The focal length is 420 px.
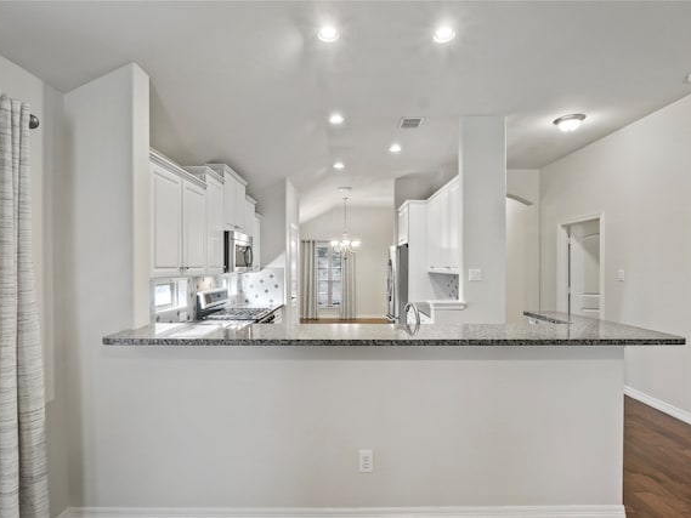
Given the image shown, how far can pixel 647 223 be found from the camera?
378cm

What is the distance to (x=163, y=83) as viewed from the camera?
248 centimetres

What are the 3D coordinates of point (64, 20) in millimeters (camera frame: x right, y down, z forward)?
(-1180, -1006, 1781)

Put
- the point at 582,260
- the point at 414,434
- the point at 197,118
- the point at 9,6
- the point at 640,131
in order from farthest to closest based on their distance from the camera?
the point at 582,260
the point at 640,131
the point at 197,118
the point at 414,434
the point at 9,6

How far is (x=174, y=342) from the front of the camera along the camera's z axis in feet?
6.50

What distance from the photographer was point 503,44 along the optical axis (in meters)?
2.40

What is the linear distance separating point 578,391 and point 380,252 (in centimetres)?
827

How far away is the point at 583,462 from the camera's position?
6.78 ft

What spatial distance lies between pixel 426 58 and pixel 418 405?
2.00m

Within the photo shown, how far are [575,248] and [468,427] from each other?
3.94m

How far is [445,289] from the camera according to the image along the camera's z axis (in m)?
5.50

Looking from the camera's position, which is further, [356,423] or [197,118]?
[197,118]

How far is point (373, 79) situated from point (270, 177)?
2.61m

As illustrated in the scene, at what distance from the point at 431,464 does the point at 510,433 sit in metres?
0.42

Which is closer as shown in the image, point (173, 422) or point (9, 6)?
point (9, 6)

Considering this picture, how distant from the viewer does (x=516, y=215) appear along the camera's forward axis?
6295mm

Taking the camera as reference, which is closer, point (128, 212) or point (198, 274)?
point (128, 212)

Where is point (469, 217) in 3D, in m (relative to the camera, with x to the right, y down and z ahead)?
(1.05, -0.35, 3.52)

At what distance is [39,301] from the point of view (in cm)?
202

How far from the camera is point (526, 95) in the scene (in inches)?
122

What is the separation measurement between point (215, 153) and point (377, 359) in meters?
2.64

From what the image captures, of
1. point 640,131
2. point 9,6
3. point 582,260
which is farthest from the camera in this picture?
point 582,260

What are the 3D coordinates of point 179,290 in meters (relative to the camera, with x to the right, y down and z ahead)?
(-1.47, 0.28, 3.73)
